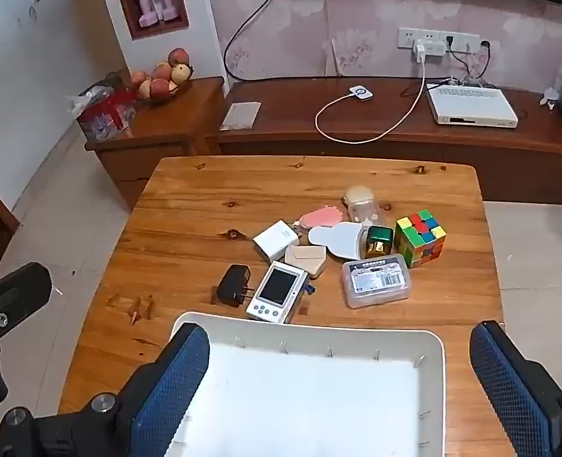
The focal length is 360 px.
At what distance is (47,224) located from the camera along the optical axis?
166.3cm

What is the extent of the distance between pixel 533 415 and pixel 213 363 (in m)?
0.430

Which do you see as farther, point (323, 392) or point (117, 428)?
point (323, 392)

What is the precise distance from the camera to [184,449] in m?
0.372

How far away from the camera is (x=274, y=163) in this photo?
662 mm

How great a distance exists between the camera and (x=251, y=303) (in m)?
0.464

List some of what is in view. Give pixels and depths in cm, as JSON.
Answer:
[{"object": "screen", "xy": [277, 291], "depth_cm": 46.9}, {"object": "white tray", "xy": [433, 455], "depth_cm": 28.0}, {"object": "wooden table", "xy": [197, 213], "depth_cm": 61.5}]

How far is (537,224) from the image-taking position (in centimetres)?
117.3

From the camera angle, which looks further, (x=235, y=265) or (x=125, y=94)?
(x=125, y=94)

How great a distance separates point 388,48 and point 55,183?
1.981 m

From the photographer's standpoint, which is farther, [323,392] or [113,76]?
[113,76]

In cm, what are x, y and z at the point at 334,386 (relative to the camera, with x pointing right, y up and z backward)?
(5.9, -19.1, -39.7)

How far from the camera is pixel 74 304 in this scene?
51.57 inches

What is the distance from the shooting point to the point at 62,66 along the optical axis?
1916 mm

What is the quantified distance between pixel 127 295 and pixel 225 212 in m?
0.218

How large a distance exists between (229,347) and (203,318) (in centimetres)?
7.0

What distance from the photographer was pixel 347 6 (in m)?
1.116

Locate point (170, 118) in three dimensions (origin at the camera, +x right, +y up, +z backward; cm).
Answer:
(-39.7, 37.9, -116.9)
